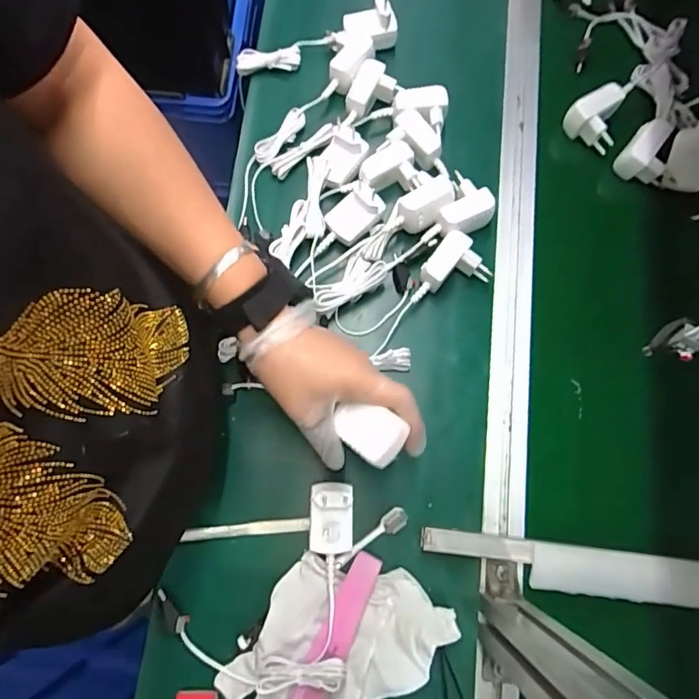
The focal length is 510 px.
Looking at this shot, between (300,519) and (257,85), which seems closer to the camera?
(300,519)

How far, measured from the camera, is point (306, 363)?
1.177 feet

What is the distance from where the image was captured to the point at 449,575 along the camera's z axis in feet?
1.564

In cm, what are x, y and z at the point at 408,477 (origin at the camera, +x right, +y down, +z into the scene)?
(5.9, 12.8, 50.7)

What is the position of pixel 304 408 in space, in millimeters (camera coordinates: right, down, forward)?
(-32, 43, 364)

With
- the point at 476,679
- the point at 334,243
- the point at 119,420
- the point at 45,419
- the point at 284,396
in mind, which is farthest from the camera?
the point at 334,243

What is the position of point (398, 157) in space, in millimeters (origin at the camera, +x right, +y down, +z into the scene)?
(52, -206, 544)

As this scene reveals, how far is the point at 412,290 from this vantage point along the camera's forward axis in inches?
21.10

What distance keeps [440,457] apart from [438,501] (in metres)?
0.042

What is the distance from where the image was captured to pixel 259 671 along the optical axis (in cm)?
43.5

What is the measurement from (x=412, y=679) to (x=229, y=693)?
162mm

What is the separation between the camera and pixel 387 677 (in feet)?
1.457

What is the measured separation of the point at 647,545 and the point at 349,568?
10.84 inches

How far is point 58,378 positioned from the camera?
0.236 m

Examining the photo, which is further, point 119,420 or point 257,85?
point 257,85

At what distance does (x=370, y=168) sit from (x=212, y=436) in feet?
1.065

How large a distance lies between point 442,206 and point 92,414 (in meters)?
0.397

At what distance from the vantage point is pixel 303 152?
570 mm

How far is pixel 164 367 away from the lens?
31.3cm

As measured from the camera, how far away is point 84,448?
25.4 centimetres

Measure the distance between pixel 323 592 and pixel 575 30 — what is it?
0.710 metres

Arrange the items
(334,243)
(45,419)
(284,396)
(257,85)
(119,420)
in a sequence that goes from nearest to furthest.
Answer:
(45,419) → (119,420) → (284,396) → (334,243) → (257,85)

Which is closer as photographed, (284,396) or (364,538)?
(284,396)
